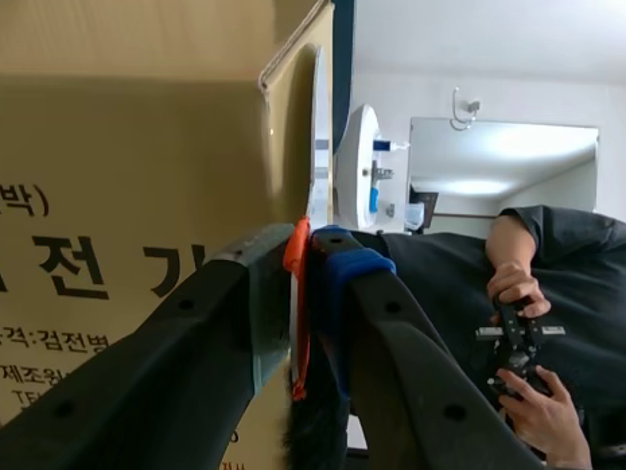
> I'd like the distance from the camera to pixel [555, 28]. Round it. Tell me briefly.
Estimated at 6 feet.
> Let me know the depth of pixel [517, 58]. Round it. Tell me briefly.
7 feet from the camera.
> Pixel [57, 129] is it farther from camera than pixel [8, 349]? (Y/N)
N.
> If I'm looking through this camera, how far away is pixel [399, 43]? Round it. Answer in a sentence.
The camera is 7 feet from pixel [399, 43].
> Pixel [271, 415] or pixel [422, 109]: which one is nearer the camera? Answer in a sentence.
That would be pixel [271, 415].
